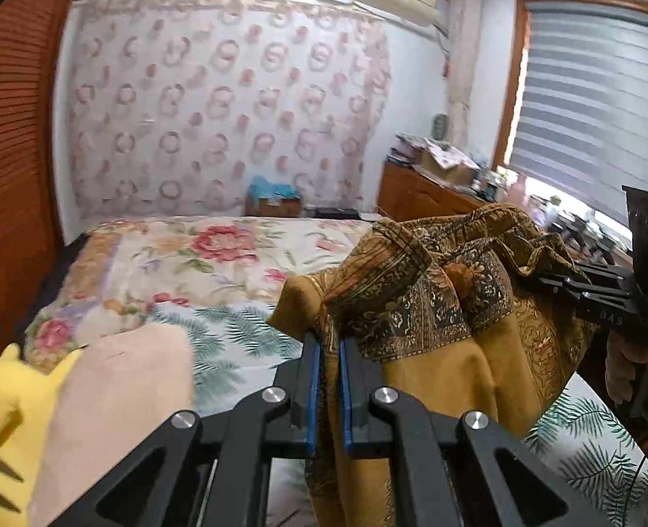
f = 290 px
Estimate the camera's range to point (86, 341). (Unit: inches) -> 18.7 in.
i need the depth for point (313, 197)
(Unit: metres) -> 2.084 m.
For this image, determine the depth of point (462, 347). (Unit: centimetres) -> 14.8 cm.
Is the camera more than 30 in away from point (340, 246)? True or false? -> True.
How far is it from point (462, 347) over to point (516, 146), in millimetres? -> 2029 mm.
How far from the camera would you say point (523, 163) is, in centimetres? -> 152.0 cm.
